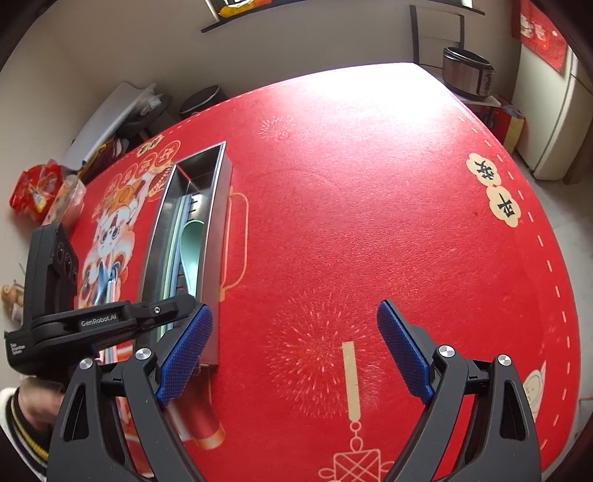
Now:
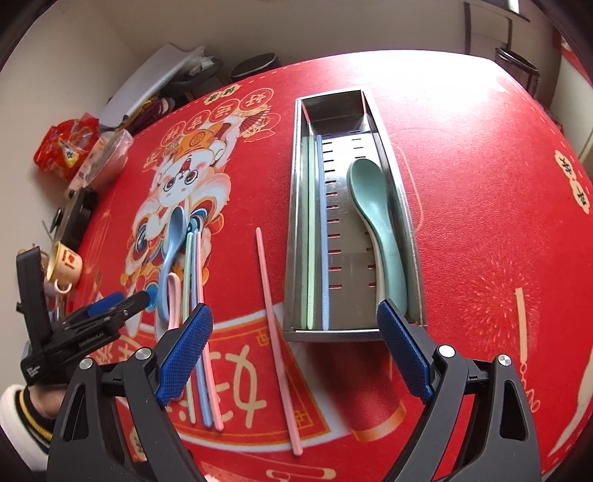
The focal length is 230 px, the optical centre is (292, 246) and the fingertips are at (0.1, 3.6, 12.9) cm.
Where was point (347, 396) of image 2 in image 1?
[186, 413]
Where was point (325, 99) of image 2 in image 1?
[202, 156]
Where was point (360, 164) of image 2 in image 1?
[190, 226]
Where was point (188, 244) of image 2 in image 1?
[108, 290]
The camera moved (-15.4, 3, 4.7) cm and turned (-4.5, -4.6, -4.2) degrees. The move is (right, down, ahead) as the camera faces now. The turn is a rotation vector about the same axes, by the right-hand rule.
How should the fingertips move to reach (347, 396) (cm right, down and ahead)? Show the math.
In image 1: (186, 413)
Lens distortion: too large to triangulate
Estimated depth ~ 15.2 cm
Right of the camera ~ 4.4 cm
Down from the camera ~ 12.1 cm
From the fingertips = (right, down, depth) - fingertips = (4.4, 12.1, 15.2) - (0.1, 3.6, 12.9) = (4.3, 8.5, 2.3) cm
Between the fingers? no
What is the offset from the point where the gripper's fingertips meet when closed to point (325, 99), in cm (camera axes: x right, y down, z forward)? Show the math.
In image 1: (202, 156)
Lens distortion: too large to triangulate
Estimated depth ~ 25.3 cm
Right of the camera ~ 4.3 cm
Down from the camera ~ -19.2 cm
From the fingertips = (right, down, depth) - fingertips = (4.3, -19.2, 25.3) - (0.1, 3.6, 12.9) = (4.2, -22.8, 12.4) cm
Between the fingers? no
